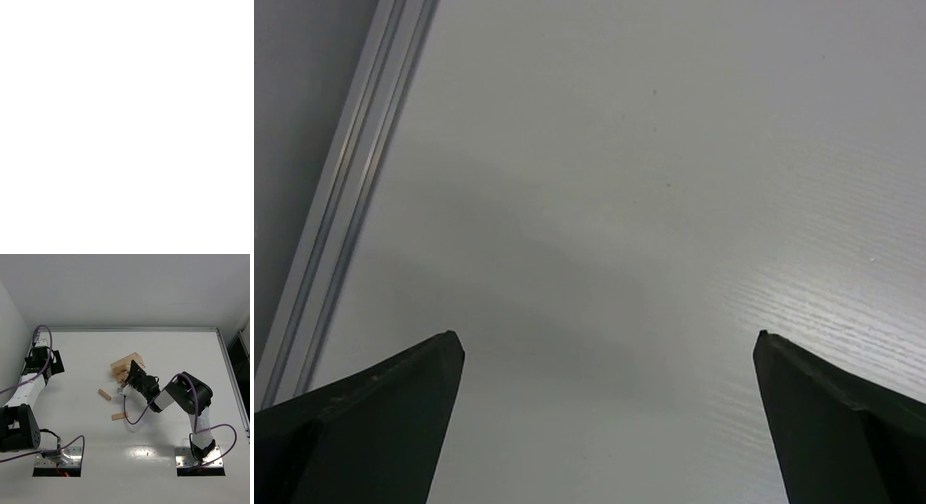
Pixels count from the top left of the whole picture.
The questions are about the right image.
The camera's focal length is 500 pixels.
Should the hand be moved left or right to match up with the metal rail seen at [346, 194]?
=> Left.
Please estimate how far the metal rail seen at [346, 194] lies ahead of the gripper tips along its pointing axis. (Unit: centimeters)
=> About 15 centimetres.
